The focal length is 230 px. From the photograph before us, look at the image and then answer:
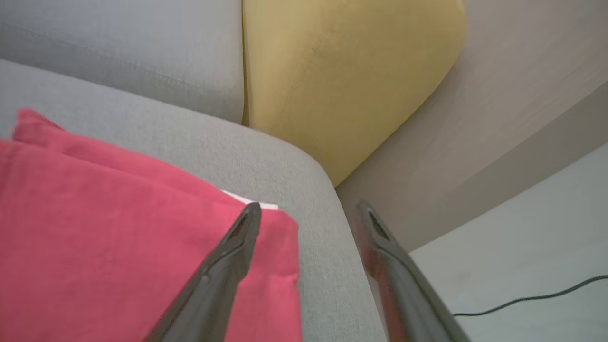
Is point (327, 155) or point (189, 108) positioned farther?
point (327, 155)

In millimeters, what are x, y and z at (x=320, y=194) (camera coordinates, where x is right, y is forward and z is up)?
(26, 382, -8)

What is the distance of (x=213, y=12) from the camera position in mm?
610

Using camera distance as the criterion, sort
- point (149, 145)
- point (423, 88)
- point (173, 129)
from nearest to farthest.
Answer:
point (149, 145), point (173, 129), point (423, 88)

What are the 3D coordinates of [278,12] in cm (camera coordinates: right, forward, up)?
(-5.2, 45.3, 34.9)

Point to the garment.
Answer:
(118, 237)

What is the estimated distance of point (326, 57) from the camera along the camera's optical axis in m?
0.385

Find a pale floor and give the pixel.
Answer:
(522,247)

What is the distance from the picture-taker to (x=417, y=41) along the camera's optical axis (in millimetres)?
390

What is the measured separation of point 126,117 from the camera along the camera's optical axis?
265 mm

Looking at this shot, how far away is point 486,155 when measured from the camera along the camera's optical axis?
0.432 meters

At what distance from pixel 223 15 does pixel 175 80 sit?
390 millimetres

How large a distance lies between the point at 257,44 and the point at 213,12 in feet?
0.722

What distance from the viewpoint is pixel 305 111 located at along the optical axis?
454 millimetres

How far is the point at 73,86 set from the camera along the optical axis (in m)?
0.259

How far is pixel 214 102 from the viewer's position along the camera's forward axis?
1.473 ft

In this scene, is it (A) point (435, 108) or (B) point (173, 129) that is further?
(A) point (435, 108)

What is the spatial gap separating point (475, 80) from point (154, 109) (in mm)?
568

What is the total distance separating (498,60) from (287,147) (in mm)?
424

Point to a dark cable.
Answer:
[532,298]
